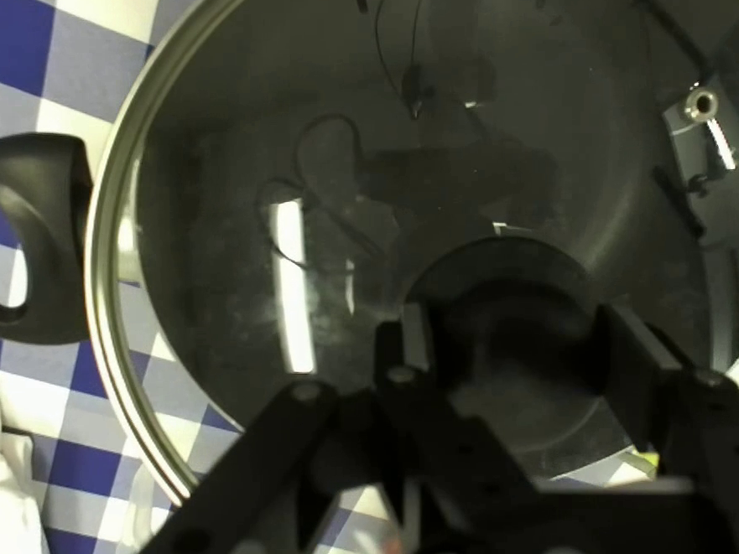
Taking depth into account, the pot at (59, 240) and the lid at (507, 122) are 15.9 cm apart.
Of the spot at pixel (732, 64) and the pot at (59, 240), the one with the larger depth is the pot at (59, 240).
The distance from the spot at pixel (91, 74) to the spot at pixel (732, 64) is 26.9 cm.
